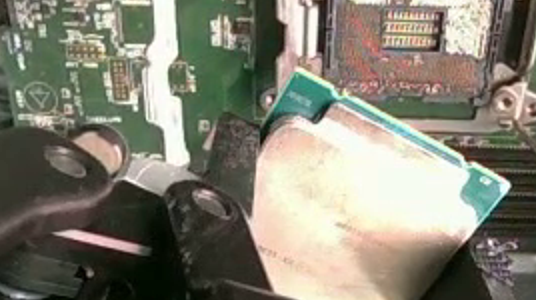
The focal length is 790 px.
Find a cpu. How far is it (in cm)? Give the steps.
Position in the image: (349, 223)
Endpoints: (262, 138), (433, 279)
Span in the image = √((433 - 262)² + (279 - 138)²) = 222 px
Actual span ≈ 4.2 cm
Distance from the camera = focal length · actual span / span in the image = 790 · 4.2 / 222 = 14.9 cm
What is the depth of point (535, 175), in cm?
30.1
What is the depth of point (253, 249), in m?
0.110
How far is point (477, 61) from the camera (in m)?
0.273
